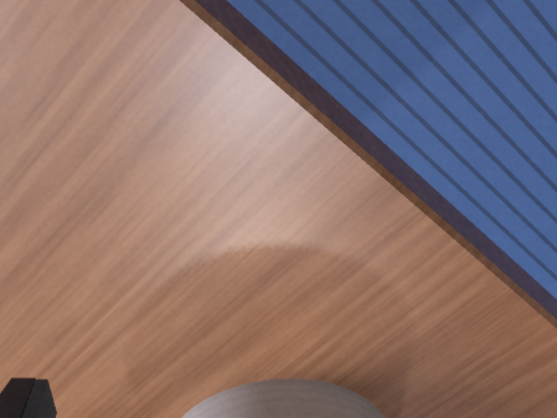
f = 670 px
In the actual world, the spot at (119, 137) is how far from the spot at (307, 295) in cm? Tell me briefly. About 7.8 centimetres.
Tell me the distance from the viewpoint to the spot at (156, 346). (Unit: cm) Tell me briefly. Roughly 21.9 centimetres from the viewpoint.
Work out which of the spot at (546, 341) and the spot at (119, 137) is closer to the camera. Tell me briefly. Looks like the spot at (119, 137).
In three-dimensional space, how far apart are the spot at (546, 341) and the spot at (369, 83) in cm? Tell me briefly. That's roughly 70.2 centimetres.
